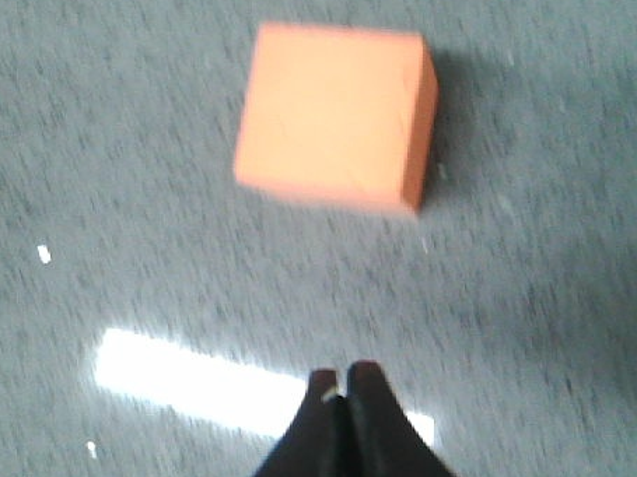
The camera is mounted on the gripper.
quick check: the orange cube at <336, 118> or the spot at pixel <153, 353> closer to cam?
Answer: the orange cube at <336, 118>
What depth does the camera see the spot at pixel <476, 386> at? Say it as you would aloud.
Answer: twenty-seven centimetres
Quick one: the spot at pixel <153, 276> or the spot at pixel <403, 111>, which is farther out from the camera?
Answer: the spot at pixel <153, 276>
Give me the range from the camera to the spot at pixel <230, 376>. Say it as you would aloud.
Answer: thirty centimetres
Checking: how far is the spot at pixel <462, 39> from my camera right now? Say it as you would aloud.
Answer: twenty-nine centimetres
What distance separates the spot at pixel <291, 174> from the camera? Say it as you would aloud.
Answer: twenty-four centimetres
How long would a straight line from the spot at pixel <403, 111> to the spot at pixel <291, 174> be? Say it as you would aloud.
Answer: four centimetres
Calculate the distance from the spot at pixel <462, 39> to the spot at pixel <153, 276>. Say it as you would aloud.
Answer: seventeen centimetres
